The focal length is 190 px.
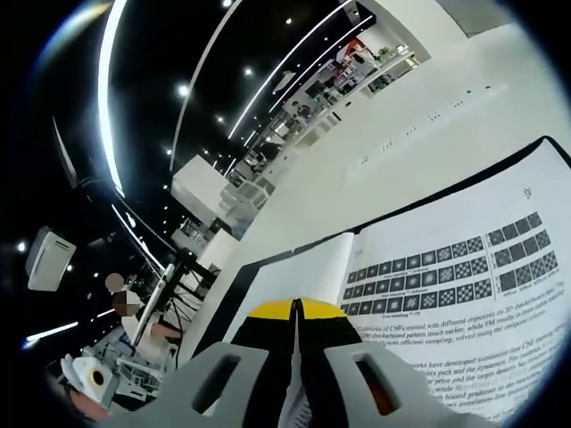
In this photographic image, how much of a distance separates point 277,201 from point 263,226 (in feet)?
0.35

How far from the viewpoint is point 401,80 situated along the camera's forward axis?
0.42 metres

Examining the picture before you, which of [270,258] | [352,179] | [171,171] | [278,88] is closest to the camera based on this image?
[352,179]

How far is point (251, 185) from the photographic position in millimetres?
3123

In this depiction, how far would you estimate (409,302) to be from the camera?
0.227 feet

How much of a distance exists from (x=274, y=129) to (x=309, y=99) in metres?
1.30

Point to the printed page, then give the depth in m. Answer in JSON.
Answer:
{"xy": [445, 285], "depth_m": 0.059}

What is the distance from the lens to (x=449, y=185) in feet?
0.32

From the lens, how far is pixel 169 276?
399mm

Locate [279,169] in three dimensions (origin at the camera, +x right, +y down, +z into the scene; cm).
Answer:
(-17.9, -67.9, 258.4)

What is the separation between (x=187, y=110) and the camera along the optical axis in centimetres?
287.8

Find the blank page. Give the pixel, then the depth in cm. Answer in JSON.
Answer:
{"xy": [294, 268], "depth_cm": 19.1}

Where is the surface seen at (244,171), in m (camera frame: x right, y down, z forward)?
(-1.218, -1.195, 4.626)

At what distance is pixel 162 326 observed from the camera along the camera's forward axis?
1059 mm

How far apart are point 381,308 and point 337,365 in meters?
0.04

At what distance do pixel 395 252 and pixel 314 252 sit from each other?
95 millimetres

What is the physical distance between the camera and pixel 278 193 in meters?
0.62

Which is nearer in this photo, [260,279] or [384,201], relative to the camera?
[384,201]

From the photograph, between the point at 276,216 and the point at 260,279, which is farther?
the point at 276,216
